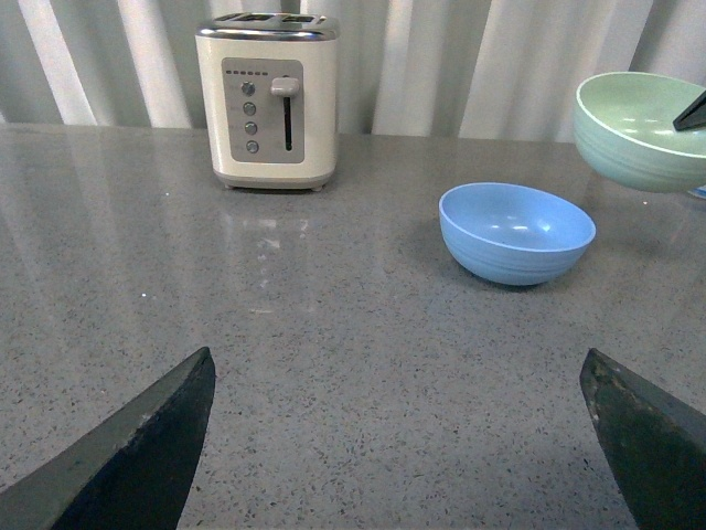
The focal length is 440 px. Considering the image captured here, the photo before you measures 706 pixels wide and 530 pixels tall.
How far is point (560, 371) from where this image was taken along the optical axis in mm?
305

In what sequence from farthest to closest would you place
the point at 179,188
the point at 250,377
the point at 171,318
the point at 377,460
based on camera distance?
the point at 179,188
the point at 171,318
the point at 250,377
the point at 377,460

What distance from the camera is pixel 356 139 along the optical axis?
2.460 feet

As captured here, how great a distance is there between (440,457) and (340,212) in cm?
31.6

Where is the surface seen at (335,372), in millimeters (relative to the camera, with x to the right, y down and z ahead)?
(-11, 68, 295)

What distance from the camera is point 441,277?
1.301 ft

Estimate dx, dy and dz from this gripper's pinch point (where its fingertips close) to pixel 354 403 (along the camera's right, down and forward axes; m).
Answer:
(-0.008, 0.061, 0.173)

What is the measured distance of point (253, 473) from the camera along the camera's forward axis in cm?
23.3

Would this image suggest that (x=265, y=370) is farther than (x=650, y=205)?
No

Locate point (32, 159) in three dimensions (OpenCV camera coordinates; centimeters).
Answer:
(-45.8, -16.0, 62.3)

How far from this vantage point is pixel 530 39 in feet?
2.293

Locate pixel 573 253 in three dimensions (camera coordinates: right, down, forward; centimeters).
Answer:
(17.3, -1.4, 34.4)

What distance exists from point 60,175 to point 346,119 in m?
0.443

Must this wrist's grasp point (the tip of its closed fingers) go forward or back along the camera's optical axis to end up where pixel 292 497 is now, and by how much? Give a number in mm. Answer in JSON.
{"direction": "forward", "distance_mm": 121}

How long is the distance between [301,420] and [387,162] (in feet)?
1.561

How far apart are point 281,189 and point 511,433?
397 millimetres

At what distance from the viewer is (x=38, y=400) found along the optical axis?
10.49 inches

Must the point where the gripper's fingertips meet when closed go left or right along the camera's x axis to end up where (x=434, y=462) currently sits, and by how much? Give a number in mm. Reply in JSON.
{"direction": "right", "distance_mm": 36}

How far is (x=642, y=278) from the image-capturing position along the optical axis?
0.411 metres

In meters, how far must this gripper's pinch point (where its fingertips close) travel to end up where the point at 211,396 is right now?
0.042

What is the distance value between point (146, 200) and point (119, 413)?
498 millimetres

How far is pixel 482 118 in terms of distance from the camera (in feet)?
2.473

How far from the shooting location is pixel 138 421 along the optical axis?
7.3cm

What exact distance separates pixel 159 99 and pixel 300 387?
650mm

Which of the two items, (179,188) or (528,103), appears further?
(528,103)

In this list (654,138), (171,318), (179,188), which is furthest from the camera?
(179,188)

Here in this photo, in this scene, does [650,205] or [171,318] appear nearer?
[171,318]
